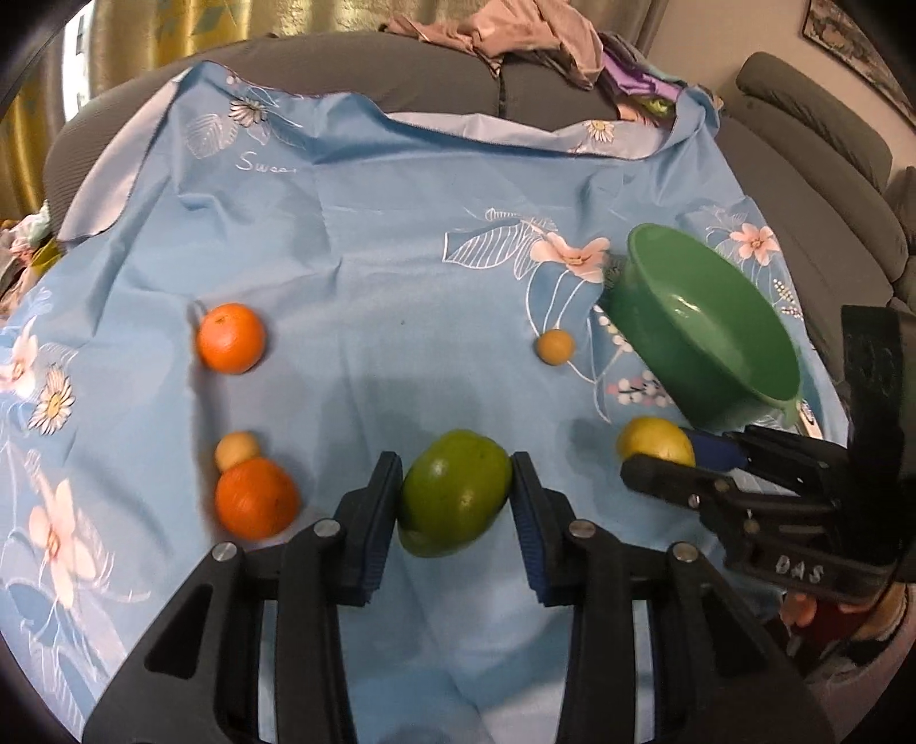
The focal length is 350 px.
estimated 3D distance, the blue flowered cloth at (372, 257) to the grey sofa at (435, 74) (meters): 0.399
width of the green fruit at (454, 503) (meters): 0.030
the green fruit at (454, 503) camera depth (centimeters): 9.4
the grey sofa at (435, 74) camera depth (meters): 0.387
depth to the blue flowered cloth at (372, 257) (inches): 9.5
